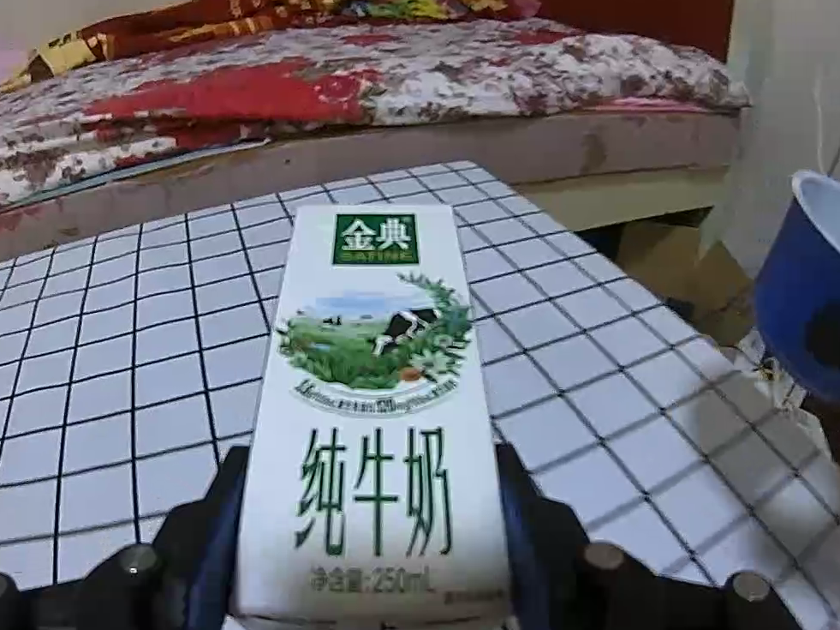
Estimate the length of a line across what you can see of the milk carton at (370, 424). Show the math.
Physical size ≈ 4.9 cm
Opposite edges: (256, 424), (489, 424)
Apparent size = 489 − 256 = 233 px
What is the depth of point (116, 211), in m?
0.497
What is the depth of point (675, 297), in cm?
97.0
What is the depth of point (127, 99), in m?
0.496
